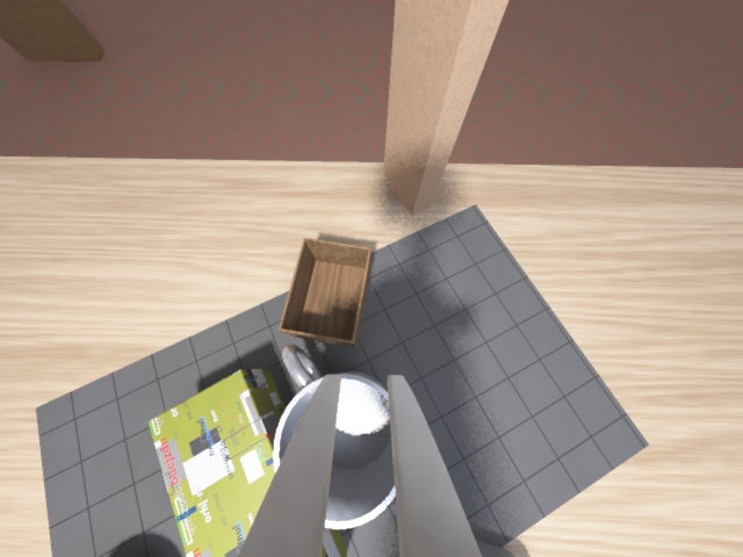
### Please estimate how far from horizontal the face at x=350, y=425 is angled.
About 0°

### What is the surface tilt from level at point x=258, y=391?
About 90°

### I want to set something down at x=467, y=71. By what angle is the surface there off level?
About 90°

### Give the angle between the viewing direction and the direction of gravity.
About 18°

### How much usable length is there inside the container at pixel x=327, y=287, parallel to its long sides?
About 7.7 centimetres

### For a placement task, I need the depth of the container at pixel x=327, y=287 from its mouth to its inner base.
About 4.8 centimetres

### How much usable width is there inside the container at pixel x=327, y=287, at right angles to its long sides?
About 5.6 centimetres

